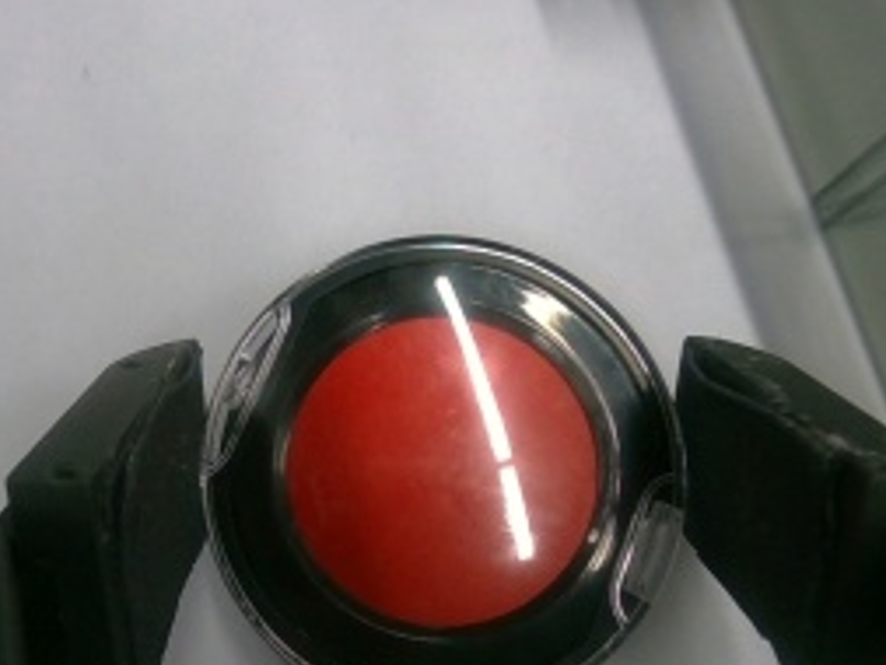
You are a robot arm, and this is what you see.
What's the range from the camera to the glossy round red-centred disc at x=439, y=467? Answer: 3.5 inches
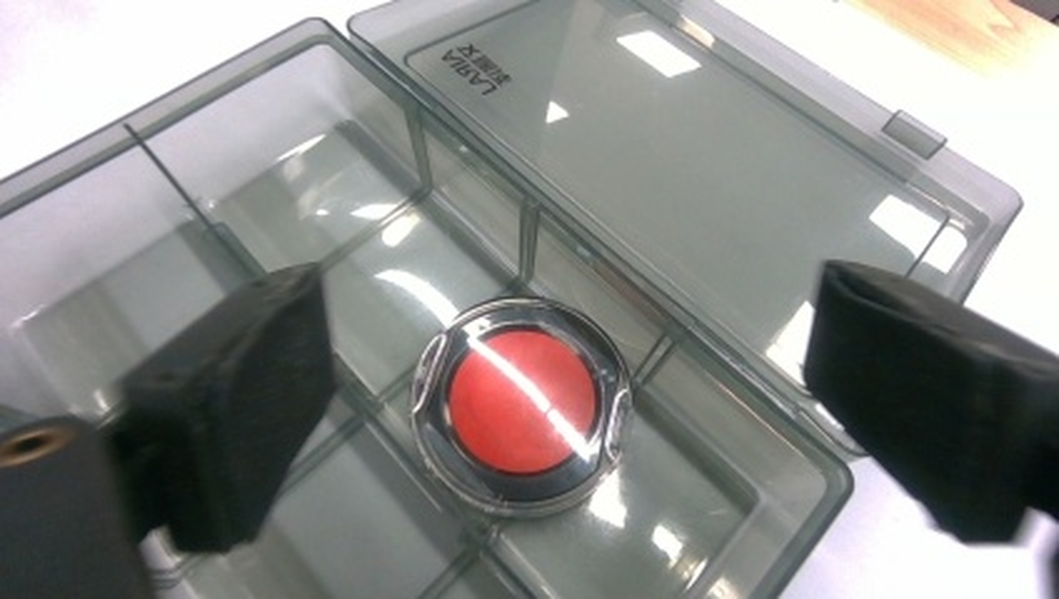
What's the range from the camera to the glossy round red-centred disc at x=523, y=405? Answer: 5.9 inches
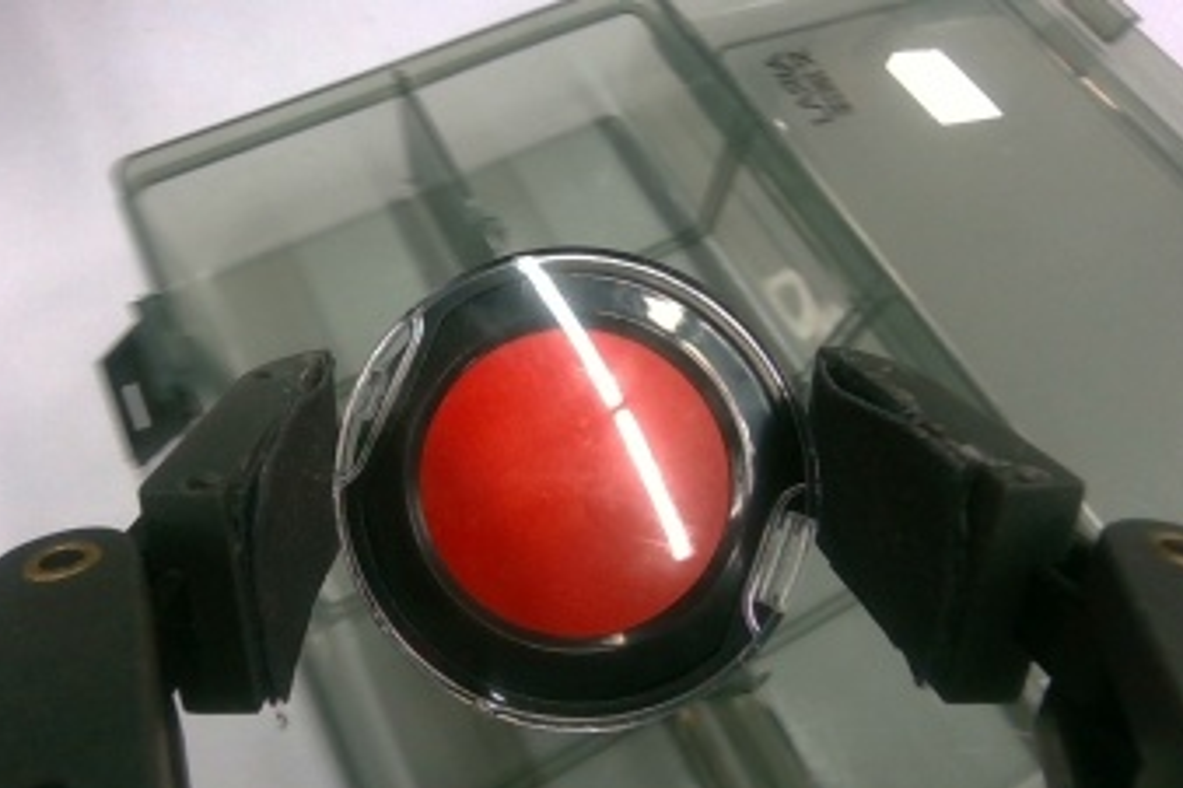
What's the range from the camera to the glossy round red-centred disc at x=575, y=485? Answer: 3.5 inches
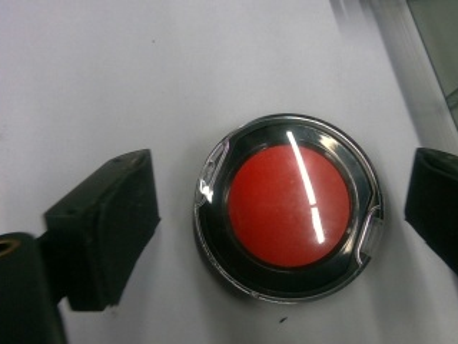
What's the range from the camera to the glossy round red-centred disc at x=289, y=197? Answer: 4.0 inches
